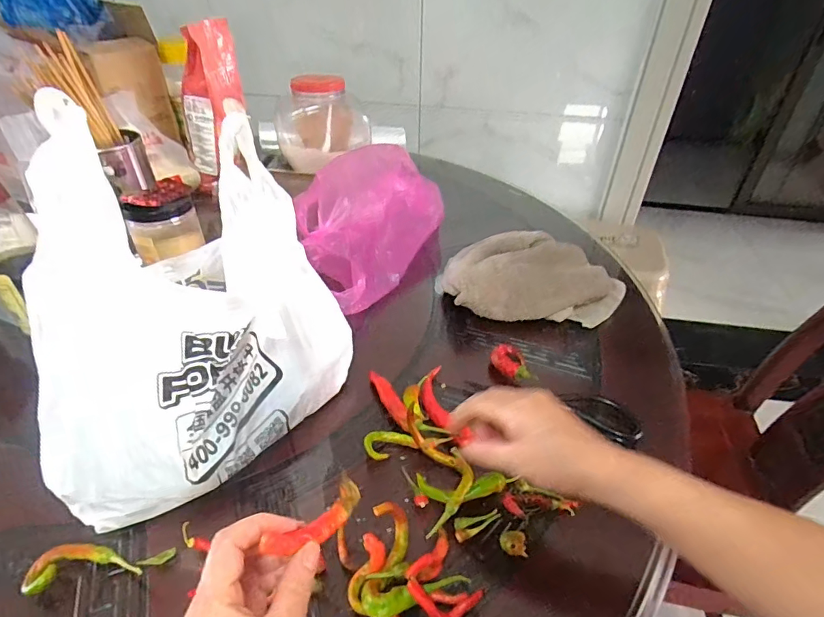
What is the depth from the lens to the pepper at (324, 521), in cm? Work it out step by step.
Edge pixels: (265, 555), (357, 486)
Real span across the view ≈ 7.2 cm
Span in pixels = √((357 − 265)² + (555 − 486)²) = 115 px
Focal length ≈ 470 px
Depth = focal length × real span / span in pixels = 470 × 7.2 / 115 = 29.4 cm
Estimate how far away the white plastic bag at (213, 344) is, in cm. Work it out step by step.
Edge pixels: (82, 108), (82, 523)
Real span across the view ≈ 34.3 cm
Span in pixels = 523 − 108 = 415 px
Depth = focal length × real span / span in pixels = 470 × 34.3 / 415 = 38.8 cm
